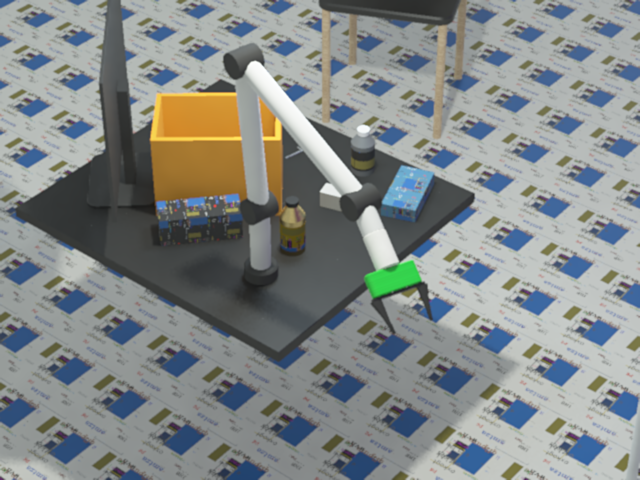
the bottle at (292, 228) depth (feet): 11.9
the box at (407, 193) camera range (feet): 12.5
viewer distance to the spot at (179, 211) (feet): 12.1
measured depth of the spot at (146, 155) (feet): 13.1
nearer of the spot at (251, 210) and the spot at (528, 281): spot at (251, 210)
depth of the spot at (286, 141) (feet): 13.3
